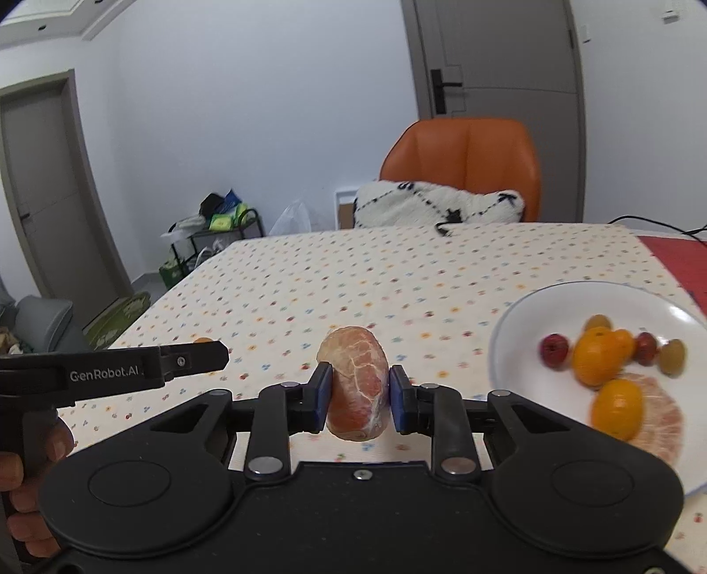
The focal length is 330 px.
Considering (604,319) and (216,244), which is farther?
(216,244)

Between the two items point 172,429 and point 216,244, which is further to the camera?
point 216,244

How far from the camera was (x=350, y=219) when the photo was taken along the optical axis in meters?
1.69

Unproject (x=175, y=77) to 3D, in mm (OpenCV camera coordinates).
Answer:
(-1180, -1352, 1499)

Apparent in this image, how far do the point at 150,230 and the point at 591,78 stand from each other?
298.5cm

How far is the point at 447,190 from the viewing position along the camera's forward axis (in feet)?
2.66

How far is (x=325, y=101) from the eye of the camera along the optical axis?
58.56 inches

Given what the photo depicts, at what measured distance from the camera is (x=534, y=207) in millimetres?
700

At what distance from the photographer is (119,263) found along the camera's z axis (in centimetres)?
212.7

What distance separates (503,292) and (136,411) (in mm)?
374

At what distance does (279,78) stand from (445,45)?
87.3 cm

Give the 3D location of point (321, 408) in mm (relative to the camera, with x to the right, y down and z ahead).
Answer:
(-13, 37, 99)

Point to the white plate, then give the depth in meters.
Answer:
(522,317), 0.226 meters

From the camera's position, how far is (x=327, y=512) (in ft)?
0.15

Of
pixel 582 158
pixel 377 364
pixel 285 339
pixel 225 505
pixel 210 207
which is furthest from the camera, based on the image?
pixel 210 207

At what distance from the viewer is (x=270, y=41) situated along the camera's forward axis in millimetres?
1337

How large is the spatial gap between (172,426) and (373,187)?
2.920 ft

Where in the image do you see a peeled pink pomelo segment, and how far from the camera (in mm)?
(356, 381), 124 mm

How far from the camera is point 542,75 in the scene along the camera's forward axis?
1.17m
